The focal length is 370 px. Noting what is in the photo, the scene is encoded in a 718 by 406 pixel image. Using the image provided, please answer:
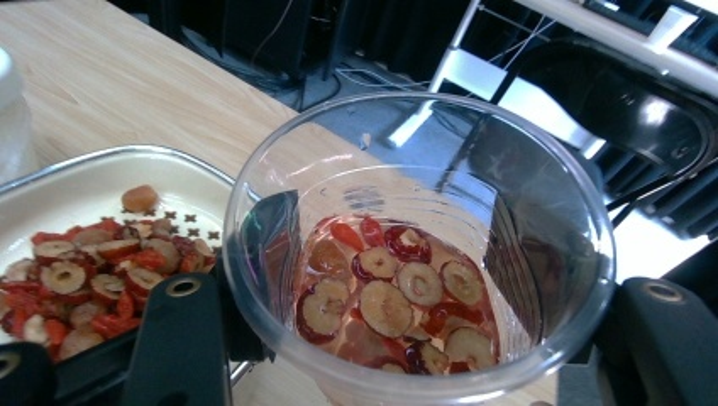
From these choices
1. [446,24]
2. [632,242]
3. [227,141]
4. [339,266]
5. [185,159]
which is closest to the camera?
[339,266]

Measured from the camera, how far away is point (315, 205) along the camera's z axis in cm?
13.4

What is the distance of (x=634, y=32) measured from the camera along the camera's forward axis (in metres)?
1.12

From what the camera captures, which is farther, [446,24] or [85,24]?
[446,24]

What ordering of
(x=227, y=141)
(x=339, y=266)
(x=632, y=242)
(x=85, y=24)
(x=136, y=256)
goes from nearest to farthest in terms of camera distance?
(x=339, y=266) < (x=136, y=256) < (x=227, y=141) < (x=85, y=24) < (x=632, y=242)

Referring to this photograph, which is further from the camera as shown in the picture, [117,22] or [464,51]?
[464,51]

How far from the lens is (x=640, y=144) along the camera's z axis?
0.74 meters

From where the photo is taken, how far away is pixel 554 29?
61.41 inches

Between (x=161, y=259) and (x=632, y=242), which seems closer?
(x=161, y=259)

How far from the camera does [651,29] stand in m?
1.19

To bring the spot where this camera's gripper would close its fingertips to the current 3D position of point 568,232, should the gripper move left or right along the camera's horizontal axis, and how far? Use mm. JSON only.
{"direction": "right", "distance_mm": 42}

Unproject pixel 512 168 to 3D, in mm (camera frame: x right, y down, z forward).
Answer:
(49, -11, 118)

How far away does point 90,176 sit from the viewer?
19.5 centimetres

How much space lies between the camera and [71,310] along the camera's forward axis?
15.0 cm

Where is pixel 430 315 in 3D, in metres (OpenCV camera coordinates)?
(0.019, 0.030, 0.097)

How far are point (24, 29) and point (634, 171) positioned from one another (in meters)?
1.95

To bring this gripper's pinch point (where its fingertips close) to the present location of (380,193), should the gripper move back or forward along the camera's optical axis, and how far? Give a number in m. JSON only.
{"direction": "forward", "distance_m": 0.038}

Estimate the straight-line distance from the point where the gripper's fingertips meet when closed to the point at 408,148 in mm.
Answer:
42

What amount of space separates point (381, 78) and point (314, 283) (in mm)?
2126

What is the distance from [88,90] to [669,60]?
1.37m

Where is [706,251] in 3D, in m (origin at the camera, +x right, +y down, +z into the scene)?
(0.958, 0.134, 1.006)

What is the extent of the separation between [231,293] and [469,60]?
1.79m

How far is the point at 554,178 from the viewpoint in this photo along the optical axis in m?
0.10

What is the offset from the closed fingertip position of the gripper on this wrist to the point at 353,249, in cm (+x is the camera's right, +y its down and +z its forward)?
(-1.1, 0.9, 0.9)

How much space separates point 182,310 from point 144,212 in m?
0.18

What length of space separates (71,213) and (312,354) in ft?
0.63

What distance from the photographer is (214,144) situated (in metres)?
0.42
